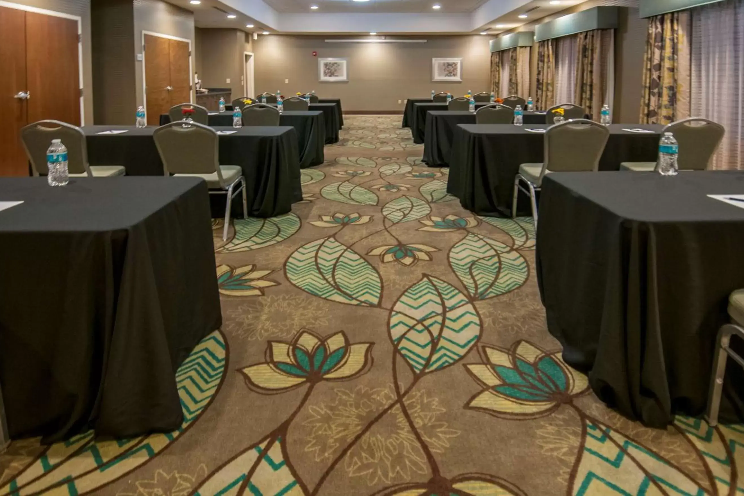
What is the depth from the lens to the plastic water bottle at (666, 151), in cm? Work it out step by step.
Opposite edges: (667, 131), (667, 175)
Real span parallel to the image plane: about 20.6 cm
Span in the image = 175 - 131 = 44 px
Focal length: about 590 px
Distance from the camera = focal length * real span / span in the image = 590 * 20.6 / 44 = 276.2 cm
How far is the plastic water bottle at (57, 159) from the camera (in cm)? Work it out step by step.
Opposite edges: (56, 138), (58, 186)
Real span parallel to the image plane: about 20.5 cm
Span in the image = sqrt((58 - 56)^2 + (186 - 138)^2) = 48 px
Distance from the camera = focal length * real span / span in the image = 590 * 20.5 / 48 = 252.0 cm
